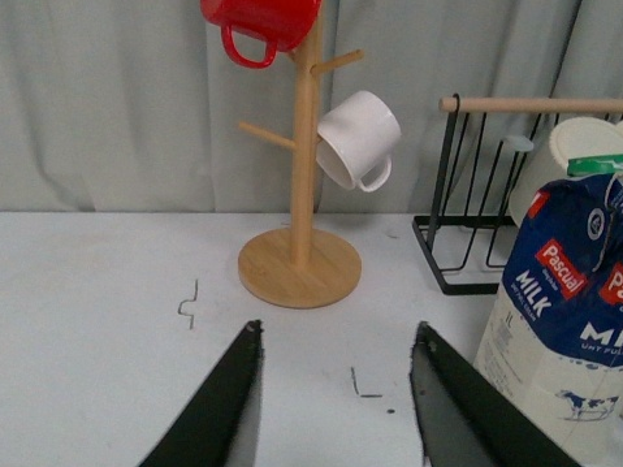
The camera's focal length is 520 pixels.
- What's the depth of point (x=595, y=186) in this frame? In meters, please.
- About 0.289 m.
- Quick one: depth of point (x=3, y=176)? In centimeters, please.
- Around 56.7 cm.
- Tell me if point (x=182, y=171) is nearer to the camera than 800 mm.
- yes
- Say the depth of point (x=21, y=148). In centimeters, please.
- Looks like 54.1 cm.
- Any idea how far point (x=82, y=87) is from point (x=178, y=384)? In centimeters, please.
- About 30.4 cm.
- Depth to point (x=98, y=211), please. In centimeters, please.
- The depth is 62.5 cm.
